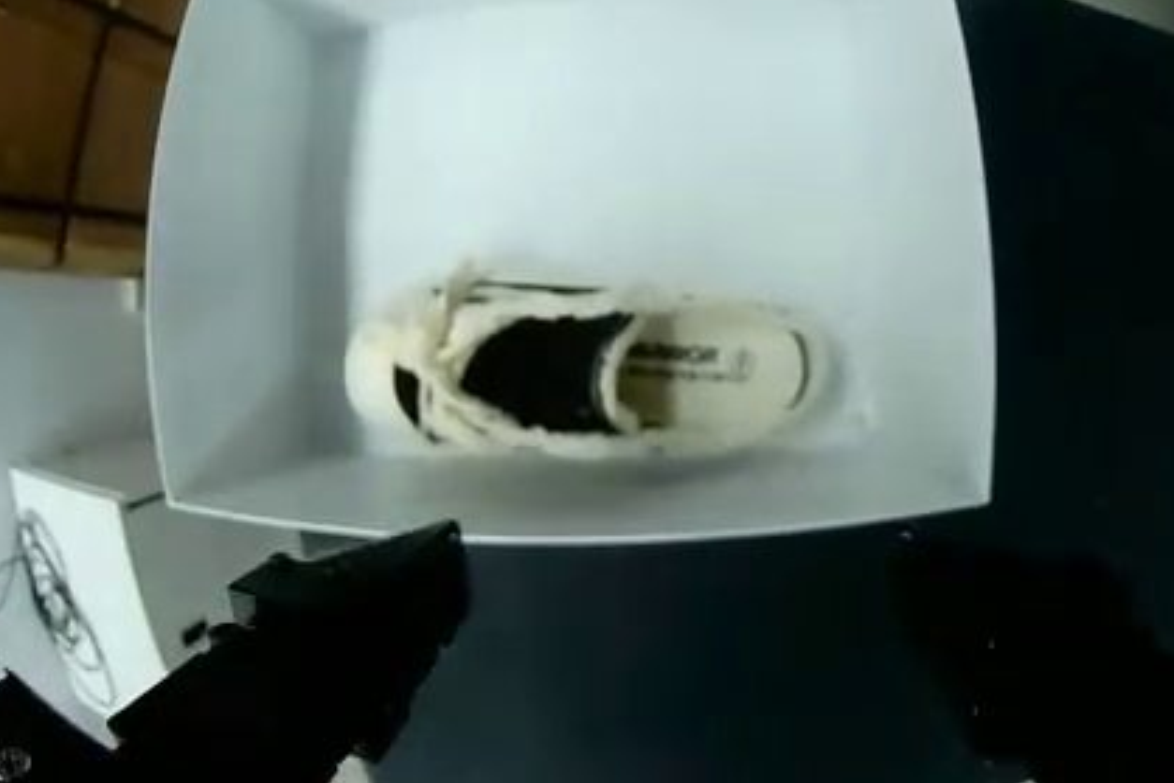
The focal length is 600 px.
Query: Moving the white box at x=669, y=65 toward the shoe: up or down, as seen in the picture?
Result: Down
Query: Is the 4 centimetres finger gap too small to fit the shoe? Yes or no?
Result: Yes
